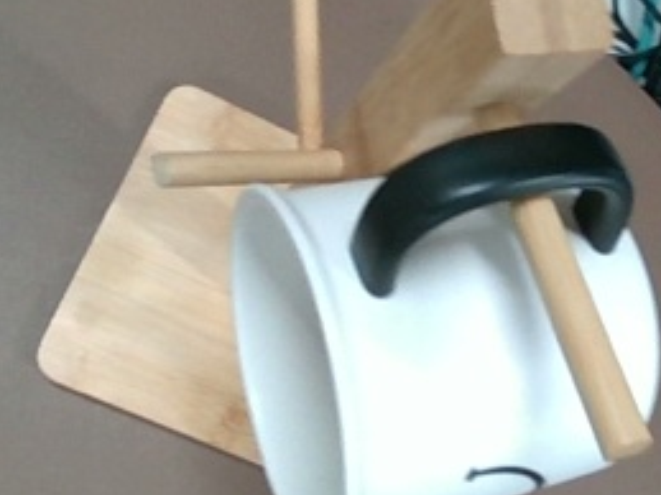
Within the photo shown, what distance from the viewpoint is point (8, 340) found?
1.575 ft

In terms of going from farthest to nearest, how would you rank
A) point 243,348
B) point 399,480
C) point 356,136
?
point 243,348 > point 356,136 > point 399,480

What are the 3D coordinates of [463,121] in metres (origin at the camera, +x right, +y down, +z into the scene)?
(0.031, -0.029, 0.224)

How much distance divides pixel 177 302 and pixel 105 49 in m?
0.137

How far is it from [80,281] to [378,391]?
0.302 meters

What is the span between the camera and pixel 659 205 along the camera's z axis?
1.891ft

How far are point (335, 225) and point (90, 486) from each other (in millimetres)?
299

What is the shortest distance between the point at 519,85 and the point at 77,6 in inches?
14.52

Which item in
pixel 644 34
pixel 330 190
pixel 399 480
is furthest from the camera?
pixel 644 34

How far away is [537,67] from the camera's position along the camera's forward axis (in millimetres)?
195

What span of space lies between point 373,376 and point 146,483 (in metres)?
0.299

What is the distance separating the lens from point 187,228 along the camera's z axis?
1.641 feet

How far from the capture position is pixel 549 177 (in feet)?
0.649

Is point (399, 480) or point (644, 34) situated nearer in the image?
point (399, 480)

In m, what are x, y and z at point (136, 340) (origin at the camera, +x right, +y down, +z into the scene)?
(-0.091, 0.044, 0.484)

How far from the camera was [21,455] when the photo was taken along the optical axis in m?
0.471

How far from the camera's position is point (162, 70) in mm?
523

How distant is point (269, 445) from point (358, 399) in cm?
9.6

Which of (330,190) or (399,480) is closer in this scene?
(399,480)

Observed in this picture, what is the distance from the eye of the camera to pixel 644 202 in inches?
22.57

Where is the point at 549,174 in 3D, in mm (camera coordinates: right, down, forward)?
(45, -15, 198)

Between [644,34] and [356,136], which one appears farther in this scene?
[644,34]

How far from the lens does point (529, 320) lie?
0.732ft
